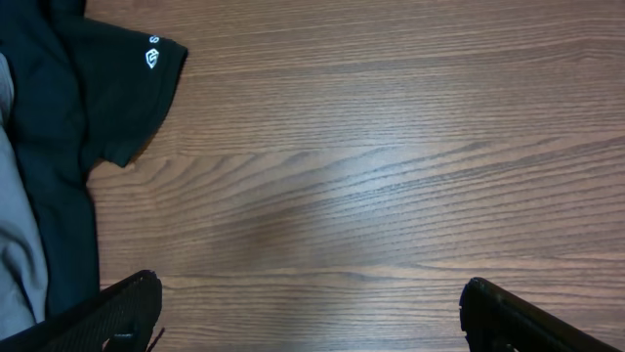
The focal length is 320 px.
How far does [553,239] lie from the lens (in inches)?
12.47

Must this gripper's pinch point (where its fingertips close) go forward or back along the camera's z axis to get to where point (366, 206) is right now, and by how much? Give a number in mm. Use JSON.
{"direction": "forward", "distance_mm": 232}

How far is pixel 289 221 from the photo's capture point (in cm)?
32.9

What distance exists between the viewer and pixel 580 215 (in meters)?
0.318

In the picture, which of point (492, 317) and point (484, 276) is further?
point (484, 276)

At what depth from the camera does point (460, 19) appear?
0.341 m

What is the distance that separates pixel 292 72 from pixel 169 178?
17.4 centimetres

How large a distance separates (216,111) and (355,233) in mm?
196

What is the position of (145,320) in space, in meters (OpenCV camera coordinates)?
(-0.047, 0.040, 0.088)

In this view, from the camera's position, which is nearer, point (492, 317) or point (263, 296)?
point (492, 317)

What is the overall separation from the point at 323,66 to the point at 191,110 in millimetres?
150

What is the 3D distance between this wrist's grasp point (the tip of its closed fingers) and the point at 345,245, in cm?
23.4

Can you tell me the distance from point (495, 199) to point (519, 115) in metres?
0.092

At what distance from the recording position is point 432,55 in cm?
33.9

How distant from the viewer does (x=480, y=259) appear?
1.043 ft

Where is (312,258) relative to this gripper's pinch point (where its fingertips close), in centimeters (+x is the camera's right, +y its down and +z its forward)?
(-0.1, 5.0, 22.9)

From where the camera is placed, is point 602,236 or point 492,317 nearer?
point 492,317

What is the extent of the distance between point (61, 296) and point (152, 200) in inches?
4.87

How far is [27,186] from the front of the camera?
1.000ft

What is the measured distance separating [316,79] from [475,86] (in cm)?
16.8

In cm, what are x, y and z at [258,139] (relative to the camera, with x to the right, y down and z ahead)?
(-5.9, -4.0, 33.8)

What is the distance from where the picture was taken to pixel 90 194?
338 mm

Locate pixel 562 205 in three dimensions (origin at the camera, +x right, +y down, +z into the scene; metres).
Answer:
(0.253, 0.029, 0.319)

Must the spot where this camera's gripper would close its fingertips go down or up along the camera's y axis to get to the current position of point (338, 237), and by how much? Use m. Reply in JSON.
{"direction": "down", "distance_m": 0.028}

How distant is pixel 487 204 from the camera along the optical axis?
0.322 meters
